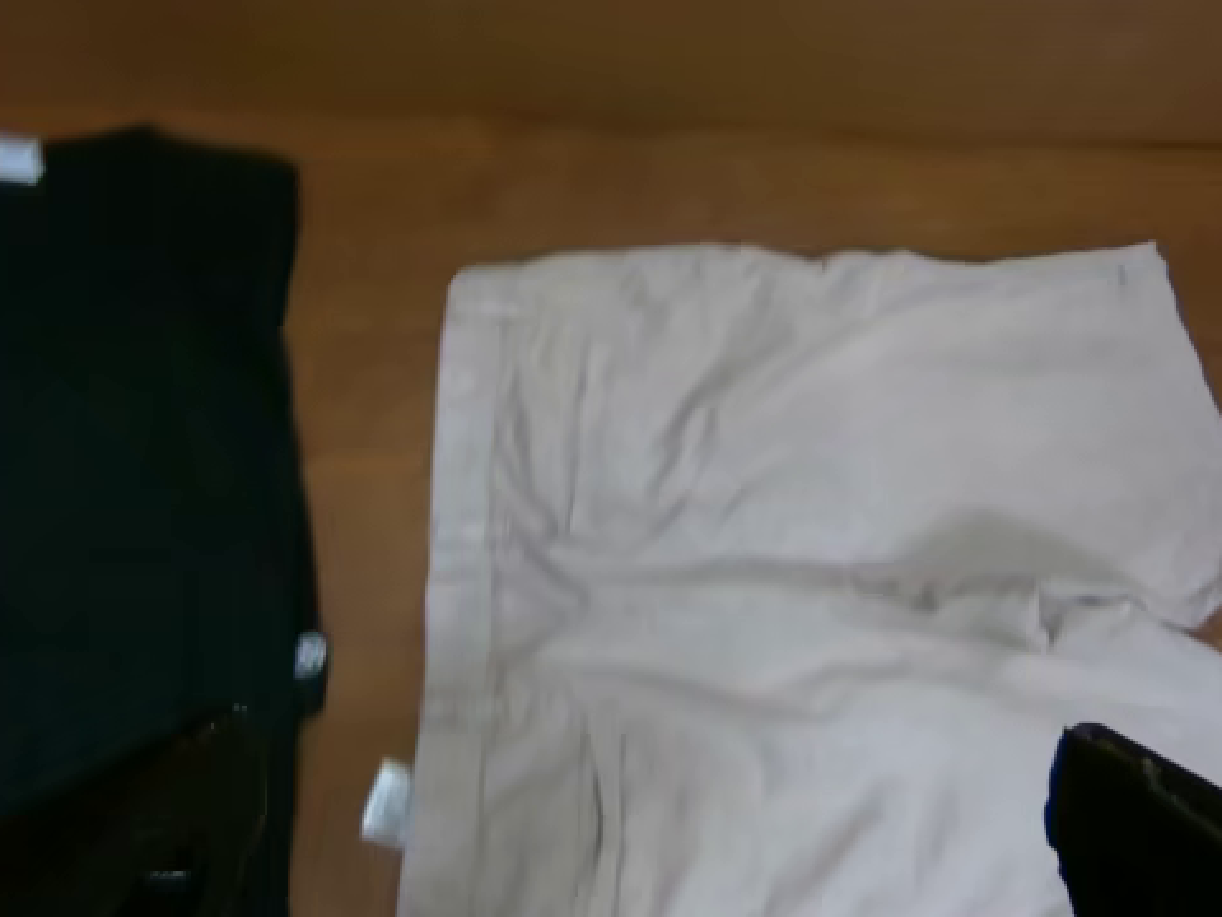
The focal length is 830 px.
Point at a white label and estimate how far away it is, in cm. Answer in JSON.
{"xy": [385, 824], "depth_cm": 46.8}
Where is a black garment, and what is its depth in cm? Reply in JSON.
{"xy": [80, 569], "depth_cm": 46.6}
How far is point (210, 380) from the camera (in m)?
0.50
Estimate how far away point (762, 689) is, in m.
0.51
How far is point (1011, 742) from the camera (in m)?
0.51
